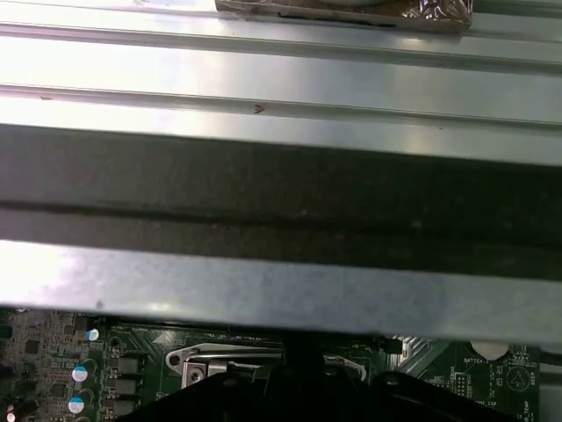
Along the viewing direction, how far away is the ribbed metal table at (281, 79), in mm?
218 millimetres

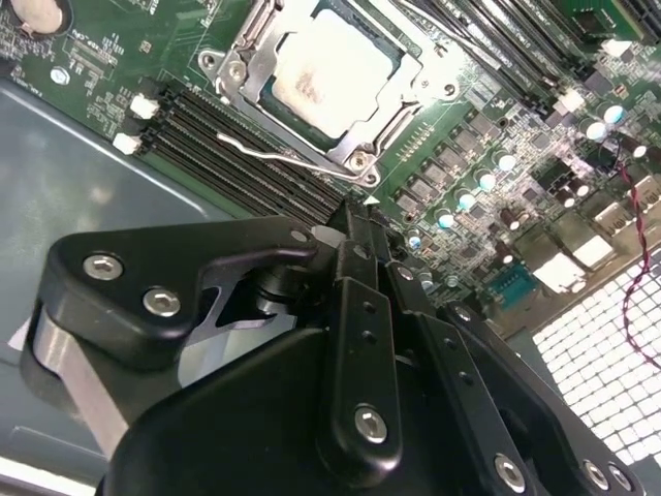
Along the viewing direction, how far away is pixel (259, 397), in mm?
66 millimetres

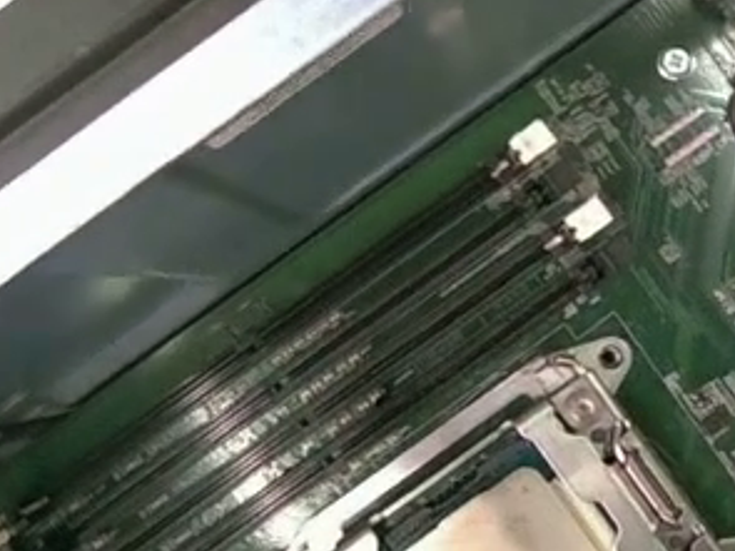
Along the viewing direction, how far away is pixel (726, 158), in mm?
223 millimetres

